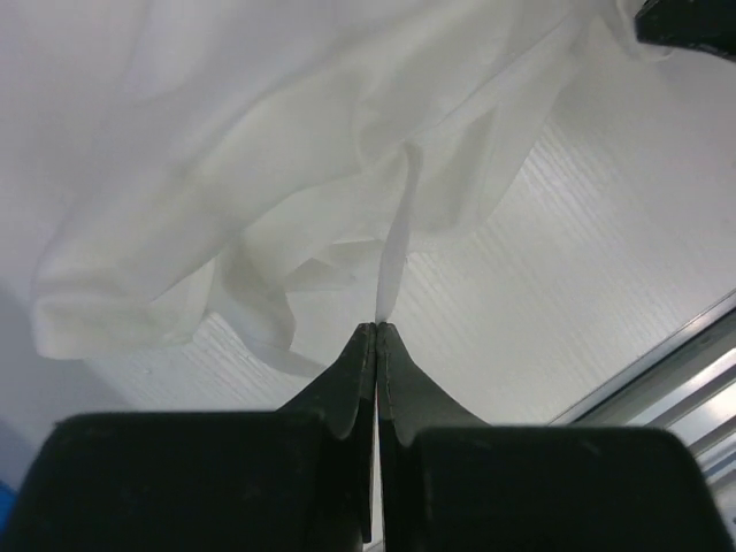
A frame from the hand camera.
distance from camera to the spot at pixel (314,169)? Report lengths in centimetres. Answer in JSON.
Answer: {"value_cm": 18.9}
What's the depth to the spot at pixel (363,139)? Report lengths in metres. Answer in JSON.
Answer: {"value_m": 0.187}
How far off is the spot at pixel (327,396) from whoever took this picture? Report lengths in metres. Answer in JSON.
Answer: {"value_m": 0.086}
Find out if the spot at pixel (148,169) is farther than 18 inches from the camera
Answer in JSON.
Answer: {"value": false}
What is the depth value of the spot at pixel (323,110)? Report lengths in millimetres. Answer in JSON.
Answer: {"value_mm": 181}
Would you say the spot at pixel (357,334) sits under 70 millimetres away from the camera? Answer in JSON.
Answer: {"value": false}
